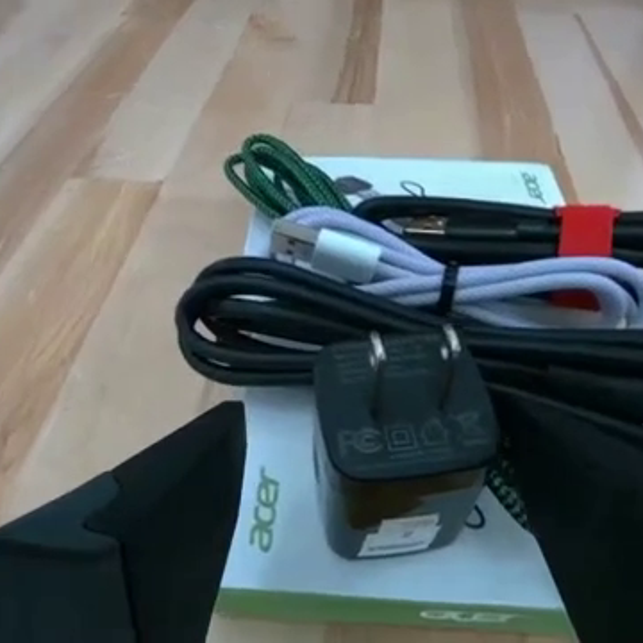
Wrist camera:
the black plug charger near 402,445 range from camera: 4.0 inches
